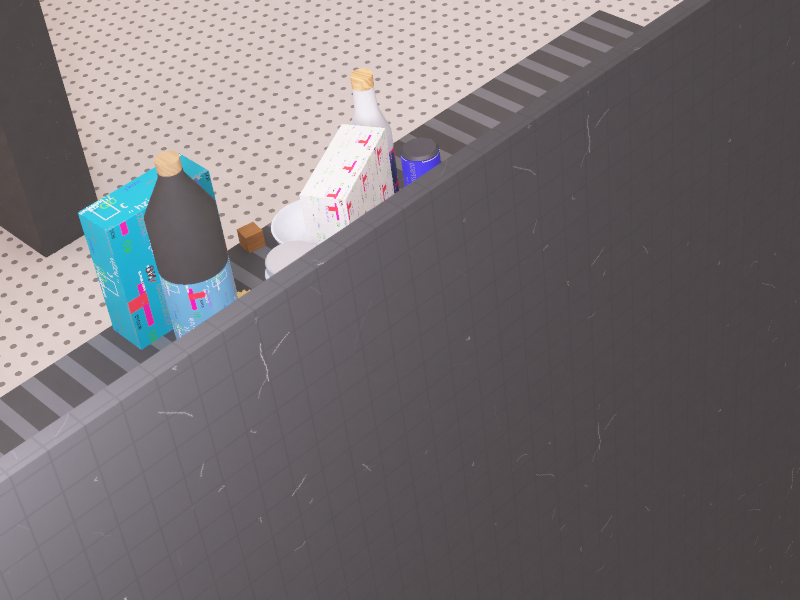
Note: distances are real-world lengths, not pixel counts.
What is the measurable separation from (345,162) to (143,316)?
0.333 m

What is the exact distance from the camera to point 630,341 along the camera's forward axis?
1.535 metres

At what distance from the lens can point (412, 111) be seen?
3.876 metres

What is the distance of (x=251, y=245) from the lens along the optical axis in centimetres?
213.0

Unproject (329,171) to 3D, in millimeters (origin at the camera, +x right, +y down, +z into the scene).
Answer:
(-88, -160, 1907)

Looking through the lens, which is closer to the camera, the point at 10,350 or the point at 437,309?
the point at 437,309

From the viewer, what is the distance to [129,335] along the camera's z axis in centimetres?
200.6

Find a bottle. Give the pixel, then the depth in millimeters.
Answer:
(187, 246), 1810 millimeters

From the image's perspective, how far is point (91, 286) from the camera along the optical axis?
3.471m

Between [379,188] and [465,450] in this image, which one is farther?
[379,188]

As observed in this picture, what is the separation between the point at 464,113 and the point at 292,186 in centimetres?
138.6

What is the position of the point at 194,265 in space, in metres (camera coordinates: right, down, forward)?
(-0.246, -0.041, 1.830)

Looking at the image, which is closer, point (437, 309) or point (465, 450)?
point (437, 309)

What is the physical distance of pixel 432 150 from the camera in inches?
80.43

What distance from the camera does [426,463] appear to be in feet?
4.470

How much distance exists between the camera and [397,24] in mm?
4215

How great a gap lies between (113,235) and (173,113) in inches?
84.98

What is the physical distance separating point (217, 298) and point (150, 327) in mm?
164
